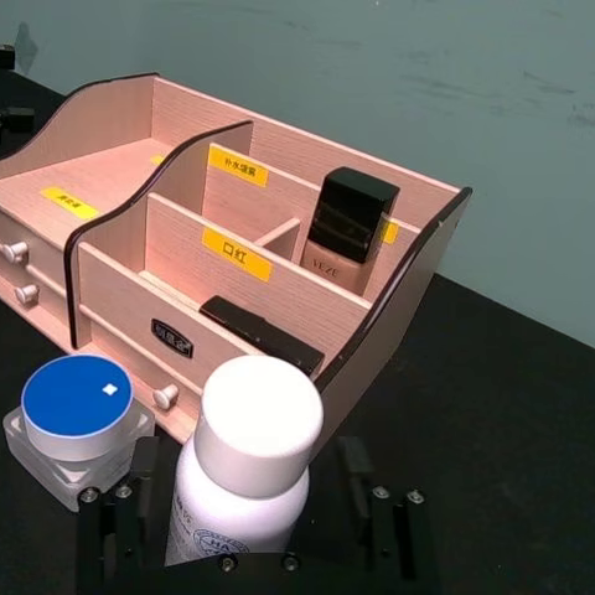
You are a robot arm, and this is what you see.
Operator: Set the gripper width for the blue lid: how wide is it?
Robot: Around 2.1 inches across.
